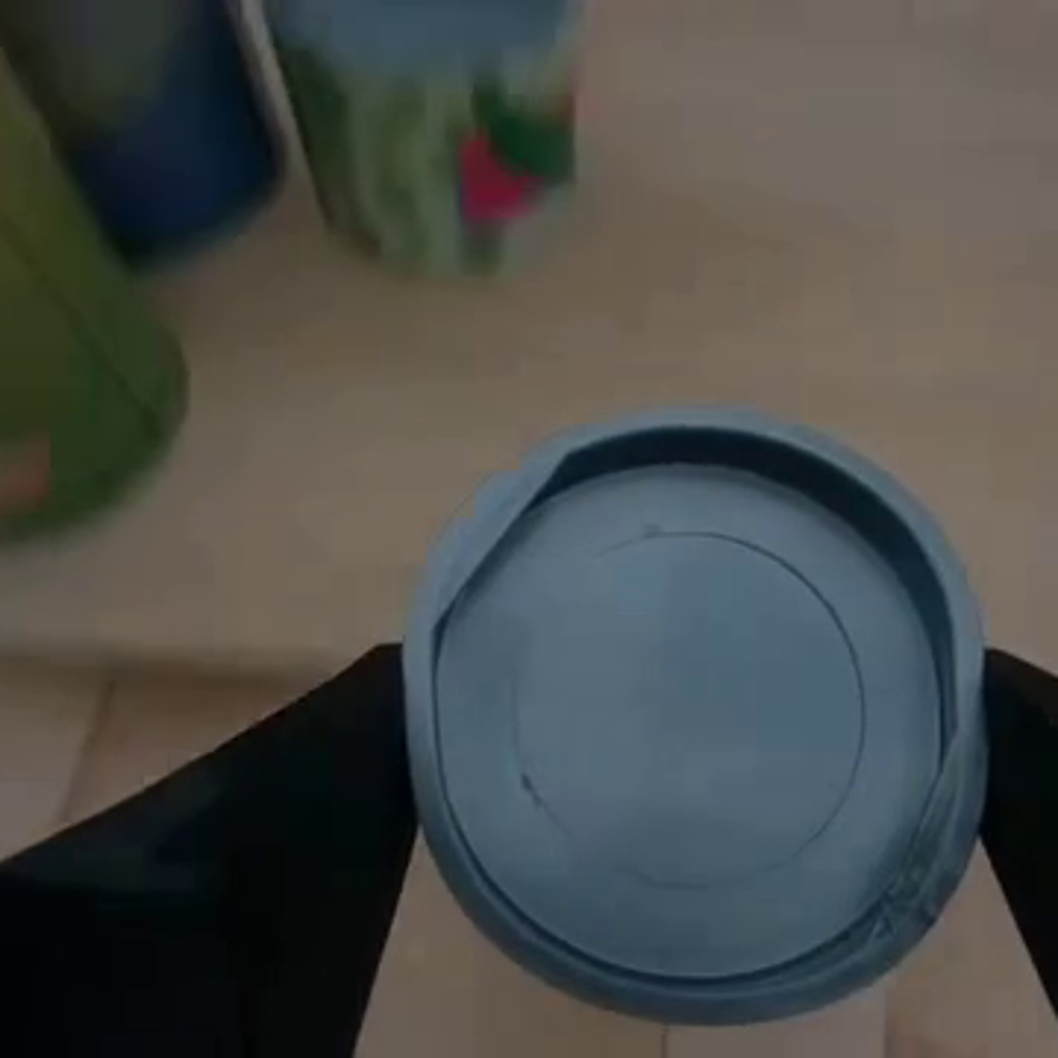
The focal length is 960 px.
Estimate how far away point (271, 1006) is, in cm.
6.7
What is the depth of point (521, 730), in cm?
10.2
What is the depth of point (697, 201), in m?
0.234
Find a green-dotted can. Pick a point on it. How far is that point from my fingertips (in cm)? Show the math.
Where the fingertips would meet: at (709, 704), depth ≈ 11.0 cm
Green-dotted can: at (427, 77), depth ≈ 16.9 cm
Forward = object depth - fingertip depth = 16.9 - 11.0 = 5.9 cm
Right of the fingertips ≈ -4.5 cm
Down from the fingertips ≈ -10.1 cm
Total distance = sqrt(forward^2 + right^2 + down^2) = sqrt(5.9^2 + (-4.5)^2 + (-10.1)^2) = 12.5 cm
